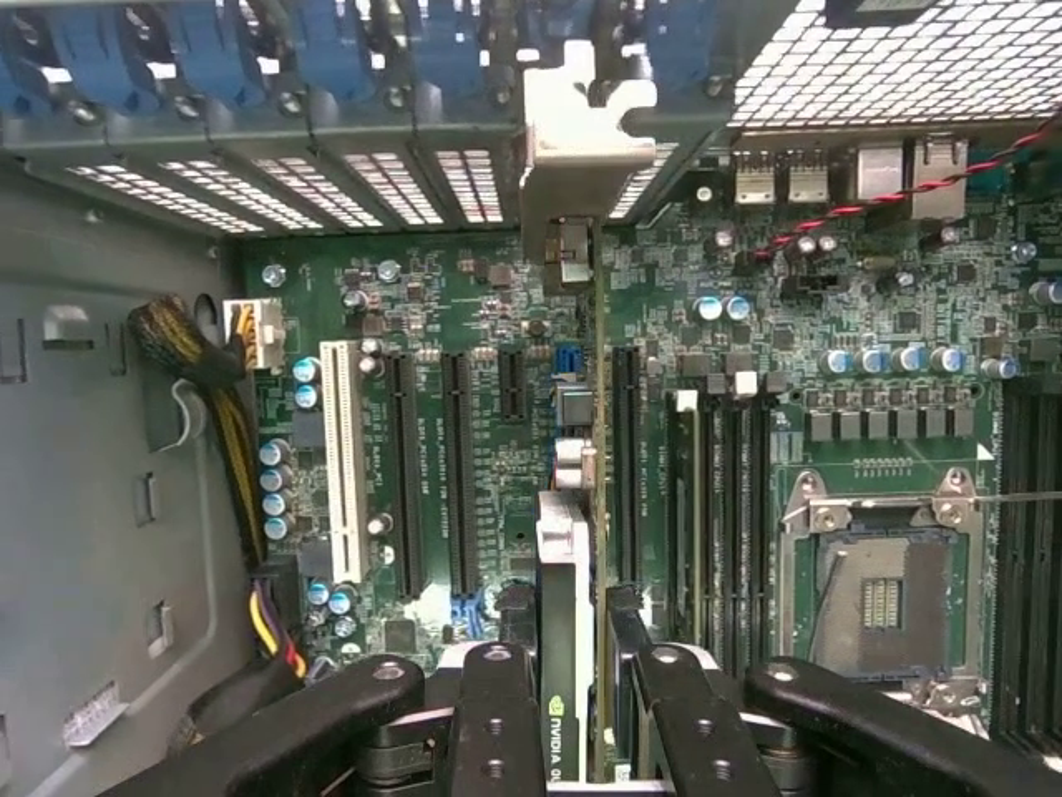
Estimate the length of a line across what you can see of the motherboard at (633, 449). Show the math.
Actual size ≈ 28.5 cm
Endpoints: (263, 449), (1039, 449)
Size in the image = 1039 - 263 = 776 px
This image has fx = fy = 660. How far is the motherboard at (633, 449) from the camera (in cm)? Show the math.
Depth = focal length × actual size / size in the image = 660 × 28.5 / 776 = 24.2 cm
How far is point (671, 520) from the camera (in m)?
0.242
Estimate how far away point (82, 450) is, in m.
0.159
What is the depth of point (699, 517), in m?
0.234
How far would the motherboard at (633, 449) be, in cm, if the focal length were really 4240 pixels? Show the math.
Depth = focal length × actual size / size in the image = 4240 × 28.5 / 776 = 155.7 cm
